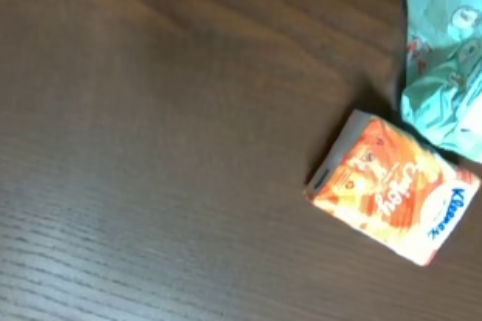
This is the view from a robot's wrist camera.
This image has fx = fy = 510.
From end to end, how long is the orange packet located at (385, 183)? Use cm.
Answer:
about 7.3 centimeters
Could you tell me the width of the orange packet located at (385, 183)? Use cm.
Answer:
about 5.1 centimeters
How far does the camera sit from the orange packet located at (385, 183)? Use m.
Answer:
about 0.247 meters
